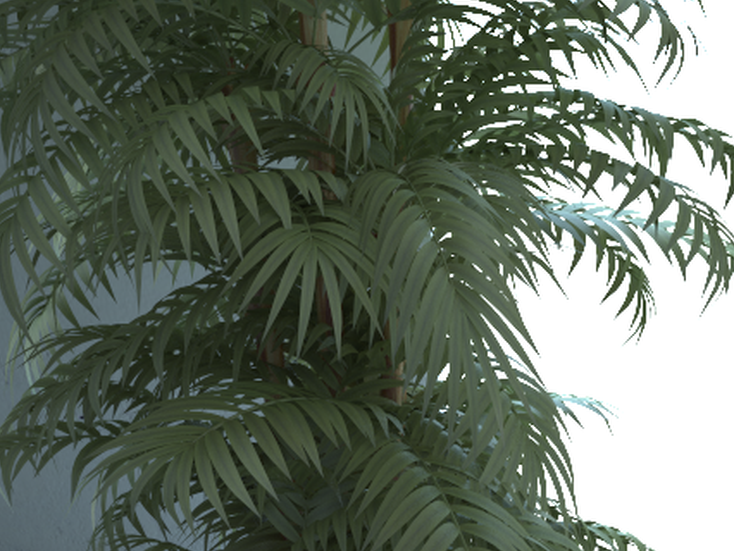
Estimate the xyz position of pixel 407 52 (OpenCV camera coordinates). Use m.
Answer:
(0.04, -0.22, 1.56)

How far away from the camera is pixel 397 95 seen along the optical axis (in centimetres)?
156

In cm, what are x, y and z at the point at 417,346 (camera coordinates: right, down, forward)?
(4, 6, 121)

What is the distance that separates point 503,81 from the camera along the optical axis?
62.0 inches

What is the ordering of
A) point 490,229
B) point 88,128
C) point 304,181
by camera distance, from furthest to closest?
point 88,128
point 304,181
point 490,229

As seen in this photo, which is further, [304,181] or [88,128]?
[88,128]

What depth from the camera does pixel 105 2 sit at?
1.53 m

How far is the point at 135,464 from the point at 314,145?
0.44m

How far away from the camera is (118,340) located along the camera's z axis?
1.59 m

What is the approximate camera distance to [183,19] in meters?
1.62

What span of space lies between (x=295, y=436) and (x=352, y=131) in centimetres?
29

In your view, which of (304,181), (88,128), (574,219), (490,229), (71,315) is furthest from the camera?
(71,315)

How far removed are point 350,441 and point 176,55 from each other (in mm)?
466

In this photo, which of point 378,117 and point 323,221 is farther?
point 378,117

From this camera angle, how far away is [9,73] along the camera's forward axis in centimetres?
195

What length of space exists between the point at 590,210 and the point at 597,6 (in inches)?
11.9

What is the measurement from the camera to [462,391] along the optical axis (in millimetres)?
1439

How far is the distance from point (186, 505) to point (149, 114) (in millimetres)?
439

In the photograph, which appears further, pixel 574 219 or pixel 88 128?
pixel 574 219

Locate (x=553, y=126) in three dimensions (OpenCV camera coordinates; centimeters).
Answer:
(19, -15, 160)

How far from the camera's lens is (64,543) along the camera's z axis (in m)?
3.30

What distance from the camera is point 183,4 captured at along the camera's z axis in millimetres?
1565

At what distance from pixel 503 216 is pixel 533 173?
31 cm
